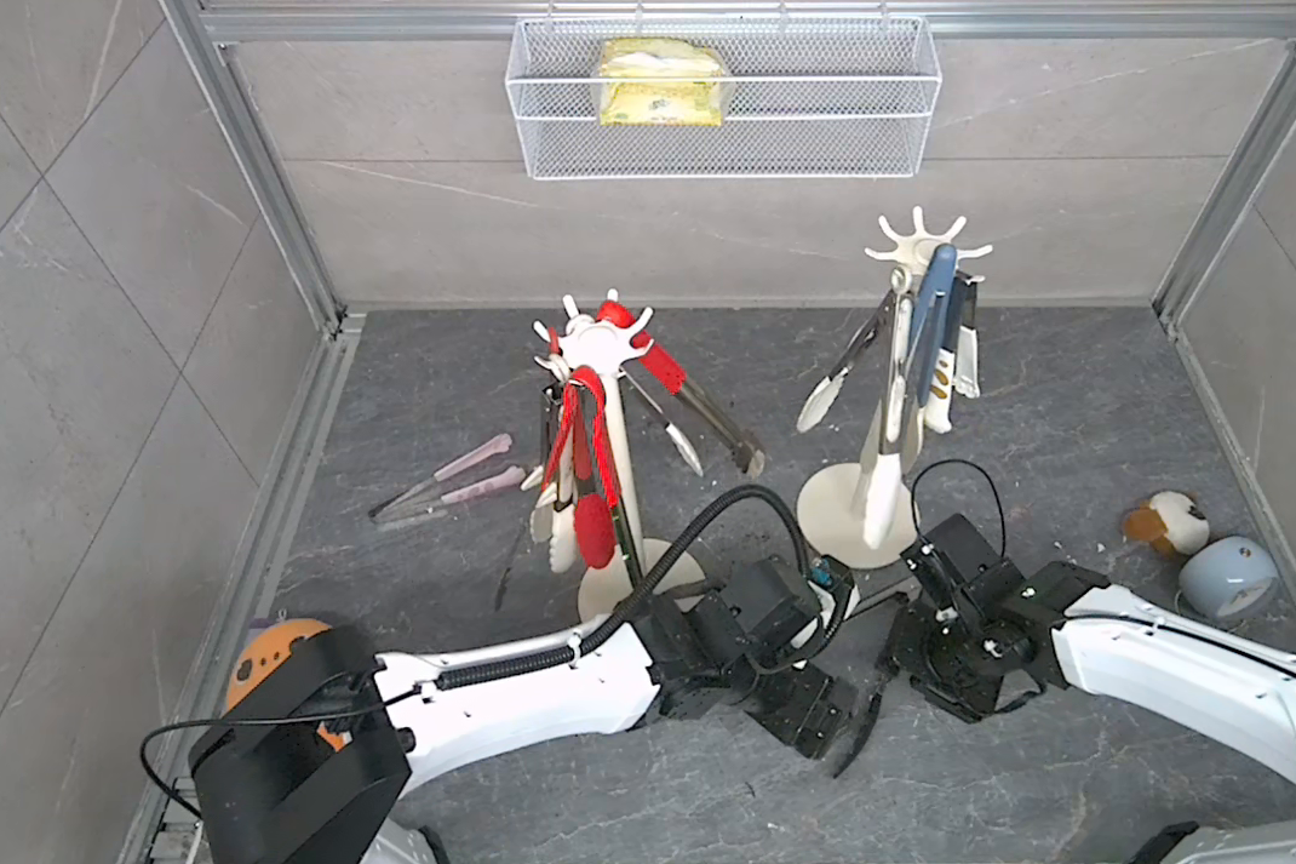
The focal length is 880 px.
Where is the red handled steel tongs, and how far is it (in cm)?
(740, 448), 85.3 cm
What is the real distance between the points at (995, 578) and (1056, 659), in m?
0.093
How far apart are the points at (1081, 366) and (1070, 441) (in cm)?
13.0
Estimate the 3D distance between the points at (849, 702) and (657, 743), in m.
0.235
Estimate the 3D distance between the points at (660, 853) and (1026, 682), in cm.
39.8
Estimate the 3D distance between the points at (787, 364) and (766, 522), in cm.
24.5
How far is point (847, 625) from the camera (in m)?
0.922
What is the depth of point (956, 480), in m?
1.055
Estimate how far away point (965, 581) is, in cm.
69.4
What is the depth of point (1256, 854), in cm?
56.1
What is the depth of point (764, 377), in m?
1.160
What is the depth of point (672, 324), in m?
1.218
